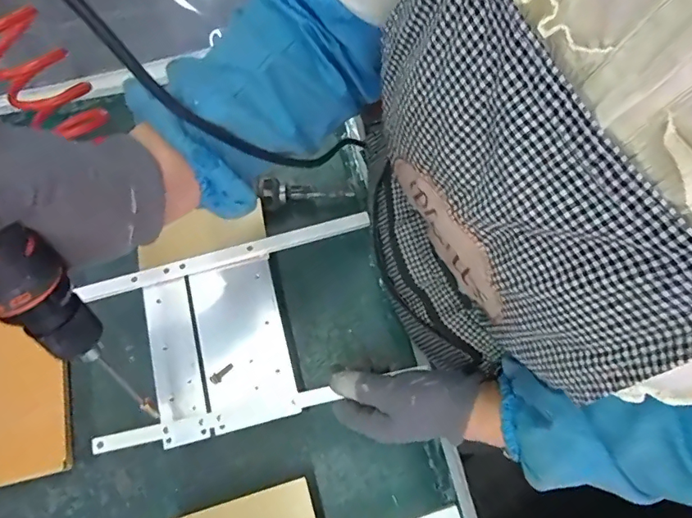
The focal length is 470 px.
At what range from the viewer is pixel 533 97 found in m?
0.202

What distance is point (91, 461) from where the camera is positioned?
453mm

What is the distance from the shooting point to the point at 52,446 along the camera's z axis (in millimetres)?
436

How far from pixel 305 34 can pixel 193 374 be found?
0.970ft

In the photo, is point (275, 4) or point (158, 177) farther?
point (275, 4)

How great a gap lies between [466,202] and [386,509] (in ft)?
1.055

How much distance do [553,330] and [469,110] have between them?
11.9cm

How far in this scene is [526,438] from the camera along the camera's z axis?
326mm

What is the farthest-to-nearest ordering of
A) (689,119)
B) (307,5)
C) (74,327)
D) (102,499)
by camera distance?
(102,499), (307,5), (74,327), (689,119)

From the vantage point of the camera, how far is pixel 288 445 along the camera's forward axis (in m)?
0.453

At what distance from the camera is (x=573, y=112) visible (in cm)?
19.2

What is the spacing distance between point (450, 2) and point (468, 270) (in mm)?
148

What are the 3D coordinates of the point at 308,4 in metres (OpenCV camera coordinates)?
(-0.024, -0.165, 0.308)

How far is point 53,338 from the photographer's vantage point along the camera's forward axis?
25.8 cm

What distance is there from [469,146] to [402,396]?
0.690ft

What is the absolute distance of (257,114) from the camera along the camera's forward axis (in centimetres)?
30.6

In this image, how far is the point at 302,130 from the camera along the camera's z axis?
1.092 ft

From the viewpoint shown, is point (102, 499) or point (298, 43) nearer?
point (298, 43)

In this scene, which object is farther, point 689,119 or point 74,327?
point 74,327

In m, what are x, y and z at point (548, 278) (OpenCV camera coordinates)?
(0.098, 0.009, 0.230)

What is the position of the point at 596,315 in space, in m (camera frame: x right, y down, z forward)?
(0.114, 0.026, 0.216)

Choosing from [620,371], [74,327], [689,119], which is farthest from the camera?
[74,327]

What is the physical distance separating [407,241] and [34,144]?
274mm
